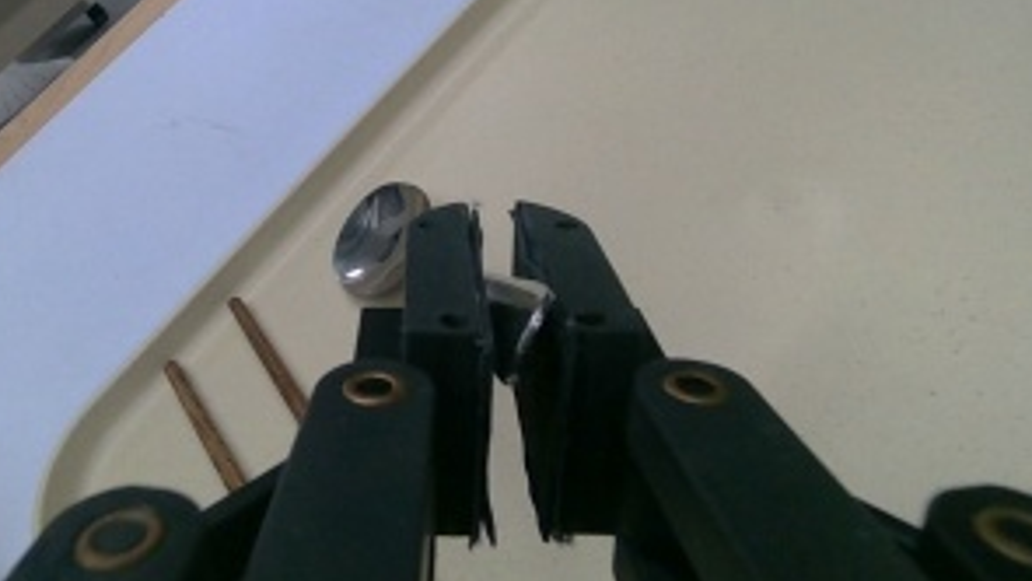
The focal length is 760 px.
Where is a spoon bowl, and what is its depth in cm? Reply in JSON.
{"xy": [379, 236], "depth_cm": 22.2}
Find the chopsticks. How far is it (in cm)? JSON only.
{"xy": [208, 425], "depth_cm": 21.4}
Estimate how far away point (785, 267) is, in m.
0.173
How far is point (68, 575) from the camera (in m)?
0.052
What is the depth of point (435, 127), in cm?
25.6
